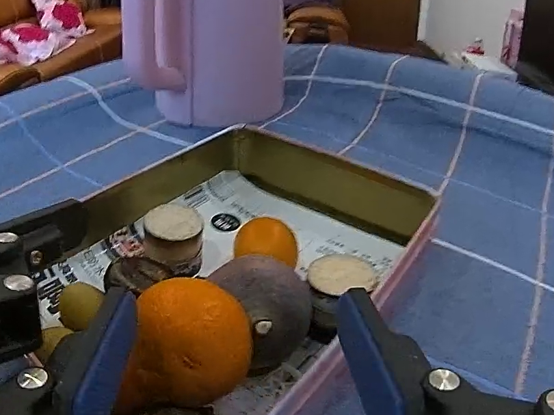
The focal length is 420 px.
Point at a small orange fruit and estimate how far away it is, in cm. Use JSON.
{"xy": [265, 235], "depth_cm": 21.2}
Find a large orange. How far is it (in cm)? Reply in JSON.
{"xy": [193, 346], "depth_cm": 12.3}
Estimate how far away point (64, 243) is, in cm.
14.5
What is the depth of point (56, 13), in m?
2.631
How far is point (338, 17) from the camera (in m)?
3.101
